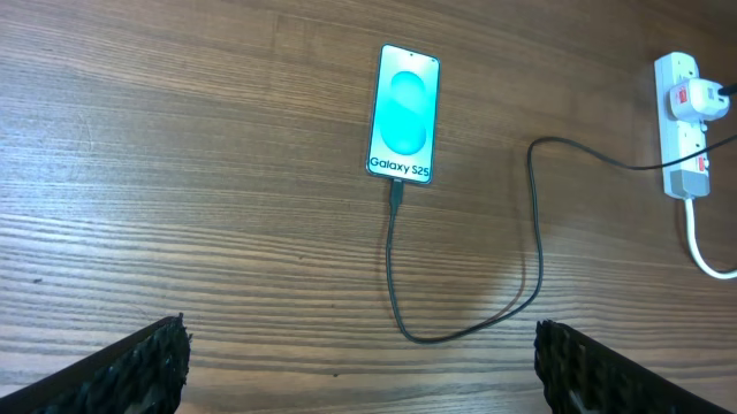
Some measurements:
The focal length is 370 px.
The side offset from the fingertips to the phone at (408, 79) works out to 4 cm right.
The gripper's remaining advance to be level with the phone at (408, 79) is 35 cm.
